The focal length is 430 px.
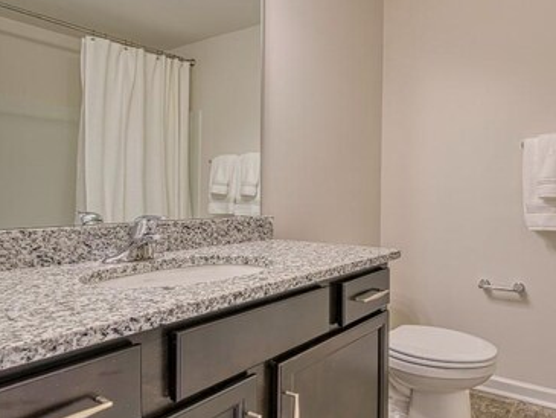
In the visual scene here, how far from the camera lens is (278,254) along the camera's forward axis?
1.37 m

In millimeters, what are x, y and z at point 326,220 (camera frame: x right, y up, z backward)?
(246, -55, -2080)

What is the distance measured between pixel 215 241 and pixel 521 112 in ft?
5.07

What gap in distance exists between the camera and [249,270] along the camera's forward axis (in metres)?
1.29

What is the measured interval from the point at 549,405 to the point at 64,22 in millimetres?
2407

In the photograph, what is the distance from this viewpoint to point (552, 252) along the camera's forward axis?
6.05 feet

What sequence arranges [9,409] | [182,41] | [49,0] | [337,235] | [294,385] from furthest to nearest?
[337,235] → [182,41] → [49,0] → [294,385] → [9,409]

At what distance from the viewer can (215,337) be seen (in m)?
0.85

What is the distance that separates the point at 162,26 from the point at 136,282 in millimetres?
836

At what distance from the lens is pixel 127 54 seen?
1409 mm

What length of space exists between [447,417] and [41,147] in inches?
66.1

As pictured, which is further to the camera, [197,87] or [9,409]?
[197,87]

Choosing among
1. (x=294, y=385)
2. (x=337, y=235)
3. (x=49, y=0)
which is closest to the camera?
(x=294, y=385)

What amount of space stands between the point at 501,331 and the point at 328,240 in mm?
997

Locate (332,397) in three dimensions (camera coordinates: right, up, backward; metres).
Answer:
(0.15, -0.50, -1.14)

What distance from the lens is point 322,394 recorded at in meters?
1.11

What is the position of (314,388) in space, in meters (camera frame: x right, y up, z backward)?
(0.10, -0.44, -1.08)

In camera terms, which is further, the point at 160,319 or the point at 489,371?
the point at 489,371

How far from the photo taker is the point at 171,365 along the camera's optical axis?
79 centimetres

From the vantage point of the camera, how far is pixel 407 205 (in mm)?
2358

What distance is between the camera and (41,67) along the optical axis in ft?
4.07

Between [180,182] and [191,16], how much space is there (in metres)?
0.58

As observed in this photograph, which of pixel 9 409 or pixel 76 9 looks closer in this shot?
pixel 9 409
